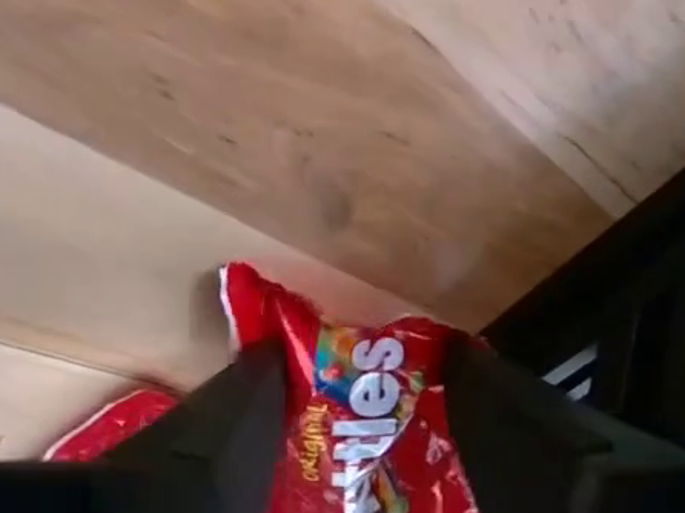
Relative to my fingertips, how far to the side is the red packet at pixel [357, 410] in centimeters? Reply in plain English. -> Close to 0.3 centimetres to the left.
